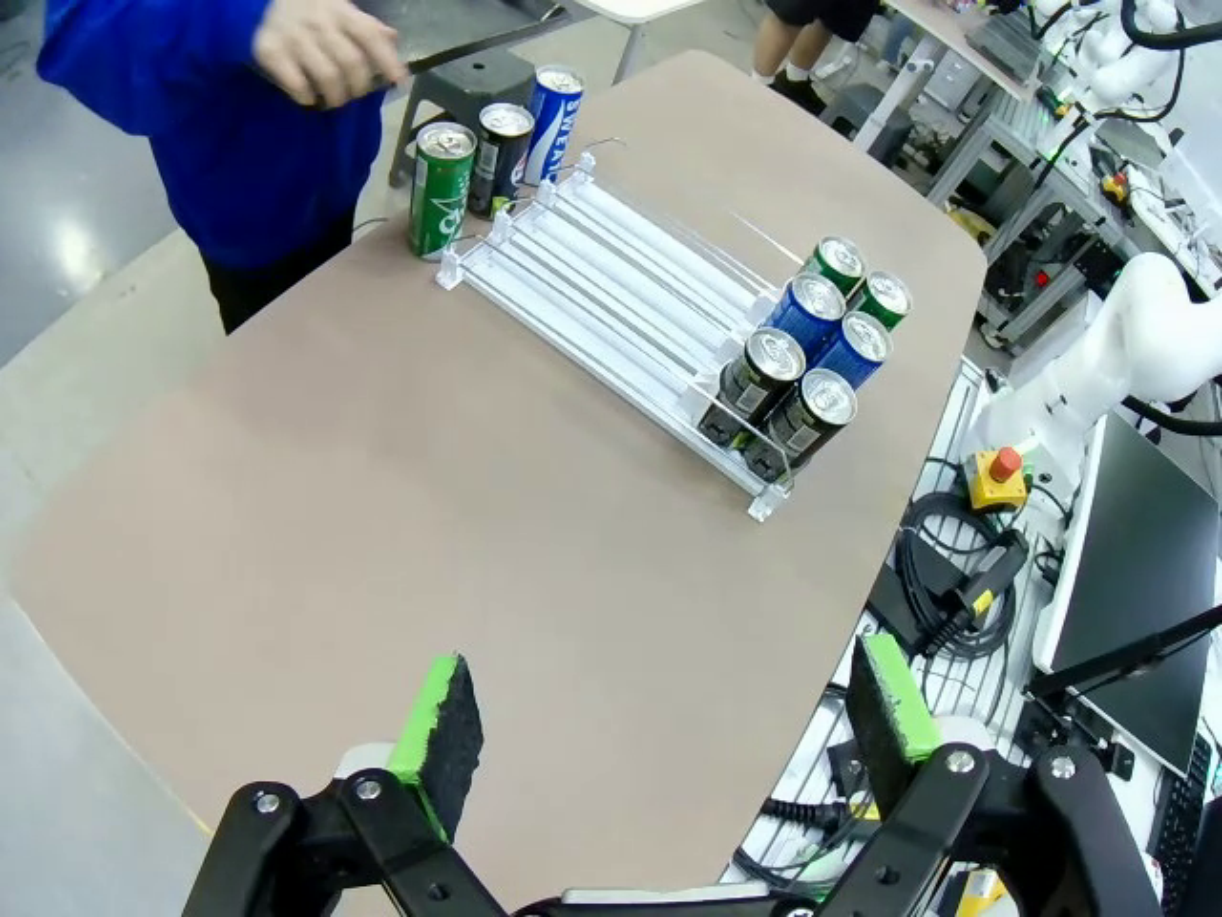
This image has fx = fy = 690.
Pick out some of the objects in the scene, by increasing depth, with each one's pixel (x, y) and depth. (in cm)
green soda can: [445, 153]; 52.8 cm
black soda can: [772, 362]; 53.7 cm
blue soda can: [862, 342]; 54.9 cm
blue soda can: [810, 306]; 56.7 cm
black soda can: [505, 130]; 58.3 cm
green soda can: [884, 297]; 58.6 cm
green soda can: [837, 258]; 59.2 cm
blue white can: [556, 100]; 62.1 cm
white wire rack: [646, 304]; 67.8 cm
white wire rack: [953, 686]; 75.8 cm
black monitor: [1140, 560]; 86.5 cm

